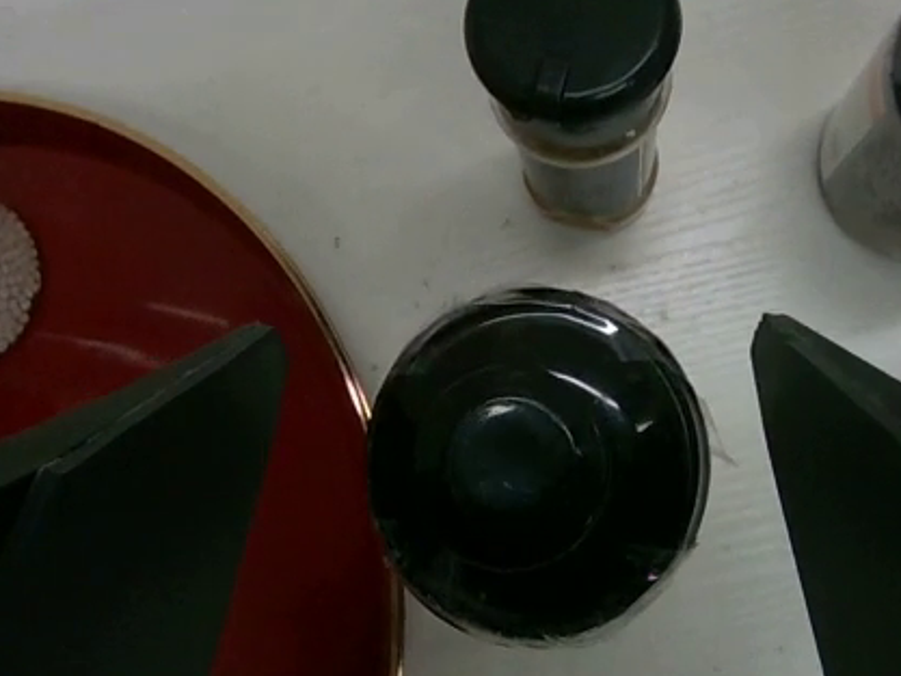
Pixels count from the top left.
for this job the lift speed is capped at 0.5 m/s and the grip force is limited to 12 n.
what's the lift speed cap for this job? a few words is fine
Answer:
0.5 m/s
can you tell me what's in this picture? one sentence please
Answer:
a shiny round black object sits between two dark gripper fingers on a pale wood-grain surface, with a gold-rimmed red plate on the left and a couple of small jars behind.
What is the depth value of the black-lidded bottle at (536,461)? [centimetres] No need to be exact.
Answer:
approx. 11 centimetres
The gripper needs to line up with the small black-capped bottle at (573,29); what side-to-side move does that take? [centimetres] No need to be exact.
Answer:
right: 1 centimetre
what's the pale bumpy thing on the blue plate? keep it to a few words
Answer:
the plate's red; it's a rounded, knobbly object
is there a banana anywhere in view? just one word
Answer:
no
